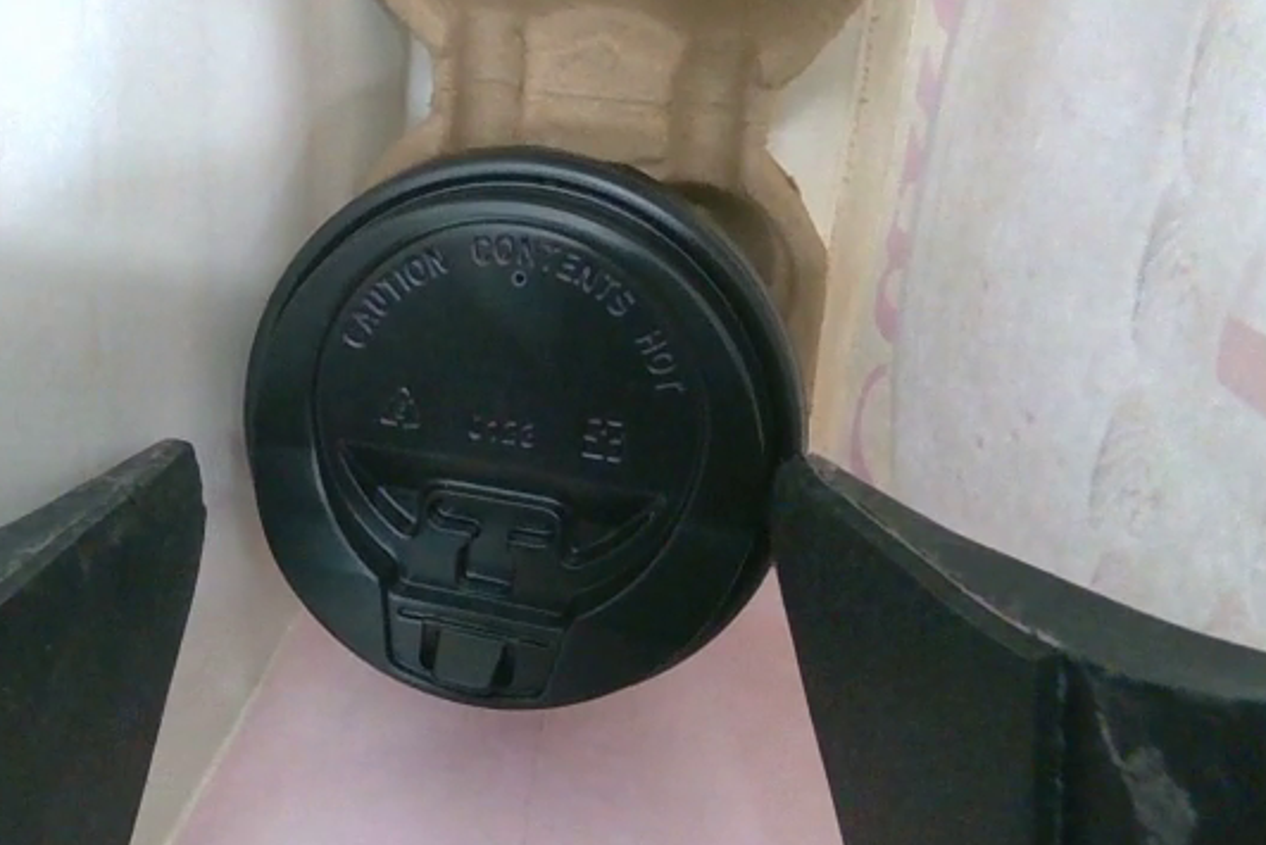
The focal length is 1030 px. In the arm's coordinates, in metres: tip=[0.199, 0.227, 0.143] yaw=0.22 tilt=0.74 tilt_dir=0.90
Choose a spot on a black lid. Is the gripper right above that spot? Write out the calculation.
Black lid: at (527, 401)
Going straight down, the gripper lands at: (483, 468)
Error right in the picture: about 0.006 m
Error up in the picture: about 0.011 m
Picture right, in the arm's axes = (cos(yaw), sin(yaw)) = (cos(0.22), sin(0.22)) = (0.976, 0.218)
Picture up, in the arm's axes = (-sin(yaw), cos(yaw)) = (-0.218, 0.976)
Move = error right * picture right + error up * picture up = 0.006 * (0.976, 0.218) + 0.011 * (-0.218, 0.976) = (0.003, 0.012) m
Goal = tip + move = (0.199, 0.227) + (0.003, 0.012) = (0.202, 0.239) m
Distance to move = sqrt(0.003^2 + 0.012^2) = 0.012 m
Lined up (within 0.02 m)? 0.012 < 0.02, so yes
